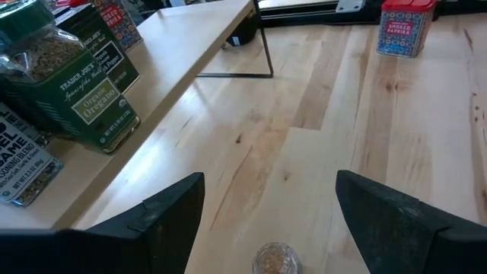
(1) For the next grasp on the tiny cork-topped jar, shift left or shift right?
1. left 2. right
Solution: 2
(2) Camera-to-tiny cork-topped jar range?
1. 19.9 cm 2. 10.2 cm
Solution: 1
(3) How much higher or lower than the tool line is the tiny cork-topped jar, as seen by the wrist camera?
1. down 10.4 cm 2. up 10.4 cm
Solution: 1
